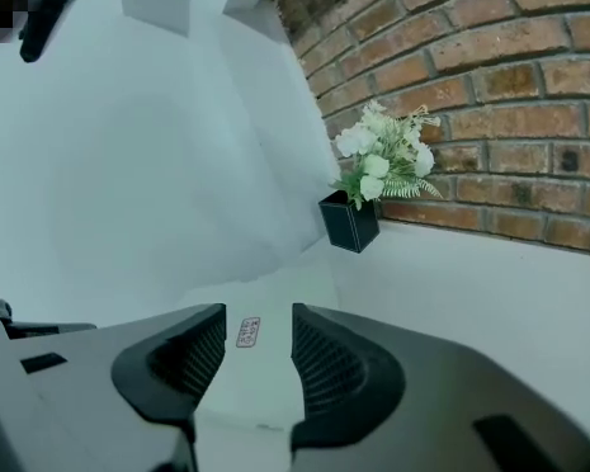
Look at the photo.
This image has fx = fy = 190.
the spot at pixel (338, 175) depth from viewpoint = 56.2 cm
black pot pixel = (350, 225)
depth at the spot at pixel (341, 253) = 46.9 cm
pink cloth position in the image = No pink cloth in this image
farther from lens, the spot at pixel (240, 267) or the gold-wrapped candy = Not in the image
